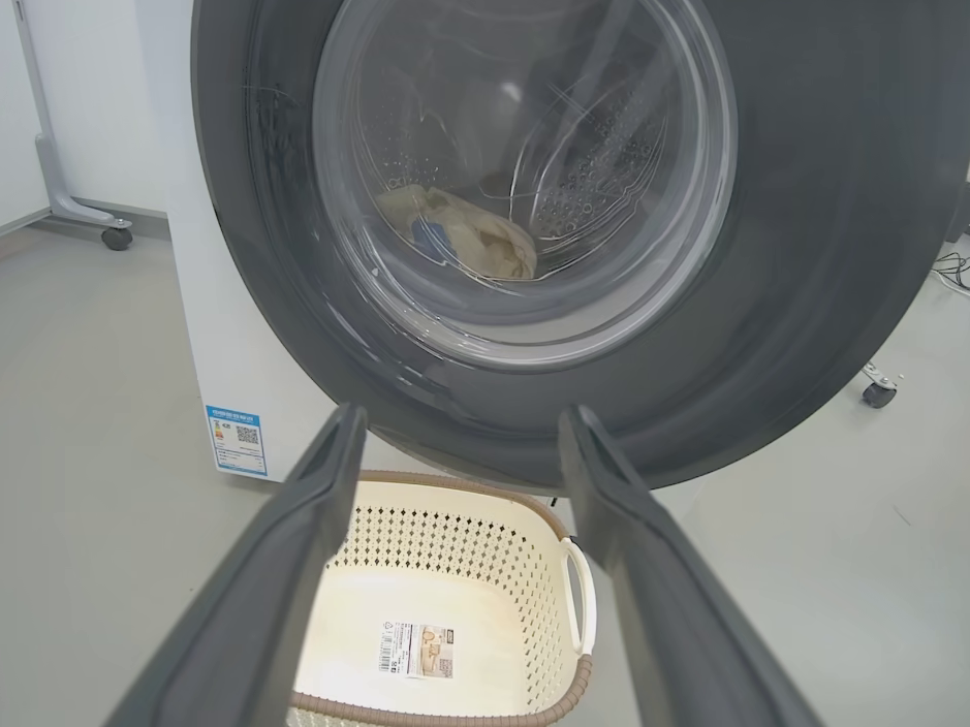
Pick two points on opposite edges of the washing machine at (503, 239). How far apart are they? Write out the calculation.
Actual span: about 55.9 cm
Endpoints: (173, 239), (942, 239)
Apparent span = 942 - 173 = 769 px
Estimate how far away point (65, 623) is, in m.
0.504
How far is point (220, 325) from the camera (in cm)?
52.3
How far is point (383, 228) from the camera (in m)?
0.490
